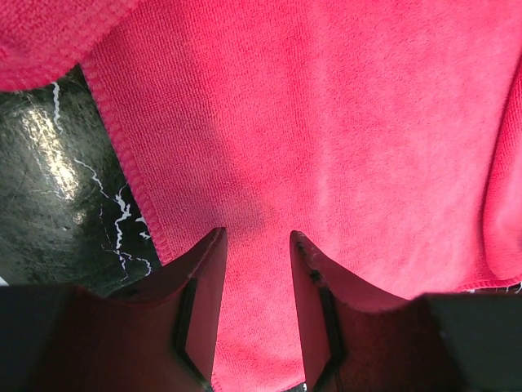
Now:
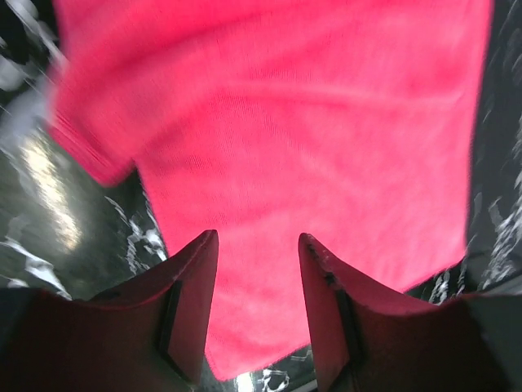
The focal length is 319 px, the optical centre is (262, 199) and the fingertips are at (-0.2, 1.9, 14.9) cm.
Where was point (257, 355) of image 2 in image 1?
[278, 376]
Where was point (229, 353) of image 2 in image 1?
[241, 375]
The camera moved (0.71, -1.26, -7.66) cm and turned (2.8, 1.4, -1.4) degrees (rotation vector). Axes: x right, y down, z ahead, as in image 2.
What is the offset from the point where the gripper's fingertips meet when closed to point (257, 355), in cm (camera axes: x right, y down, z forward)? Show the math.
In image 1: (278, 376)
Lens distortion: small
Corrected for the turn = (278, 376) rotated by (-2.8, -1.4, 1.4) degrees = (266, 397)
Parallax in y = 397 - 355 = 42 px
Pixels from centre = 397 - 199 = 198 px
Depth = (focal length * move down - pixels from centre * move ahead) / parallax = (319 * (-1.26) - 198 * (-7.66)) / 42 = (-401.94 - (-1516.68)) / 42 = 1114.74 / 42 = 26.5 cm
Right of the camera = (x - centre x) * depth / focal length = (257 - 262) * 26.5 / 319 = -0.4 cm
Down from the camera = (y - centre y) * depth / focal length = (355 - 199) * 26.5 / 319 = 13.0 cm
Offset = (right, down, depth) - fingertips = (-0.4, 13.0, 26.5) - (-0.2, 1.9, 14.9) = (-0.2, 11.1, 11.6) cm
Between the fingers? no
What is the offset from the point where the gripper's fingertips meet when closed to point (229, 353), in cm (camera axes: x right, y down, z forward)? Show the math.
In image 1: (241, 375)
Lens distortion: small
Corrected for the turn = (241, 375) rotated by (-2.8, -1.4, 1.4) degrees = (228, 396)
Parallax in y = 396 - 353 = 43 px
Pixels from centre = 396 - 199 = 197 px
Depth = (focal length * move down - pixels from centre * move ahead) / parallax = (319 * (-1.26) - 197 * (-7.66)) / 43 = (-401.94 - (-1509.02)) / 43 = 1107.08 / 43 = 25.7 cm
Right of the camera = (x - centre x) * depth / focal length = (229 - 262) * 25.7 / 319 = -2.7 cm
Down from the camera = (y - centre y) * depth / focal length = (353 - 199) * 25.7 / 319 = 12.4 cm
Offset = (right, down, depth) - fingertips = (-2.7, 12.4, 25.7) - (-0.2, 1.9, 14.9) = (-2.5, 10.5, 10.8) cm
Between the fingers? no
